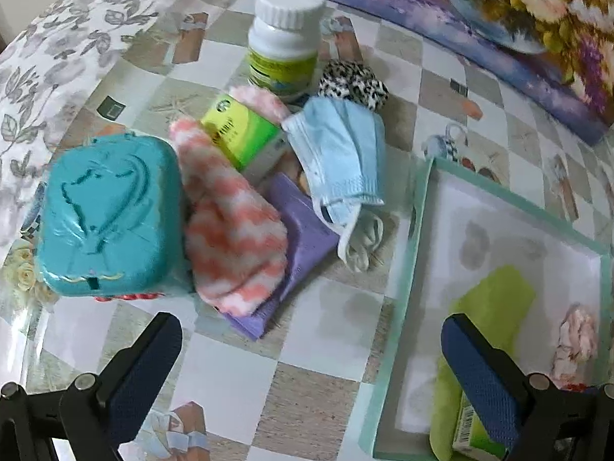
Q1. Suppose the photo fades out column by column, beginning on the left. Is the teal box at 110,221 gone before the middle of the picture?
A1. yes

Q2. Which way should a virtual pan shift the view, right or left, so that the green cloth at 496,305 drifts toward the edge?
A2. left

